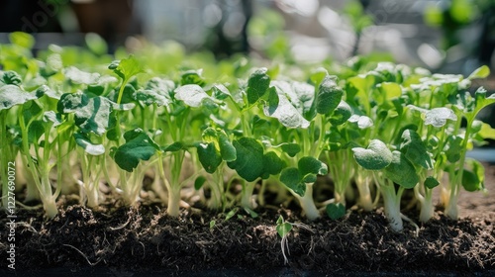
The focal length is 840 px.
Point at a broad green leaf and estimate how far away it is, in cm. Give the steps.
Location: (88, 112)
Edges: (60, 98), (114, 124)
Size in the image = sqrt((114 - 60)^2 + (124 - 98)^2) = 60 px
Actual size ≈ 2.7 cm
Depth = focal length * actual size / size in the image = 840 * 2.7 / 60 = 37.8 cm
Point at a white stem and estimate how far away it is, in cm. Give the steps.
Location: (392, 207)
Edges: (386, 185), (398, 230)
Size in the image = sqrt((398 - 386)^2 + (230 - 185)^2) = 47 px
Actual size ≈ 2.4 cm
Depth = focal length * actual size / size in the image = 840 * 2.4 / 47 = 42.9 cm
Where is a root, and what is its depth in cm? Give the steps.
Location: (83, 255)
Edges: (62, 244), (96, 264)
Size in the image = sqrt((96 - 62)^2 + (264 - 244)^2) = 39 px
Actual size ≈ 1.8 cm
Depth = focal length * actual size / size in the image = 840 * 1.8 / 39 = 38.8 cm
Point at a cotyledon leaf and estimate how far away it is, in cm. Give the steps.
Location: (135, 149)
Edges: (118, 164), (148, 136)
Size in the image = sqrt((148 - 118)^2 + (164 - 136)^2) = 41 px
Actual size ≈ 1.9 cm
Depth = focal length * actual size / size in the image = 840 * 1.9 / 41 = 38.9 cm
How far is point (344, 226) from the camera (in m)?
0.41
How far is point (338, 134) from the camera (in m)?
0.42
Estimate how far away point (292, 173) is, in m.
0.40
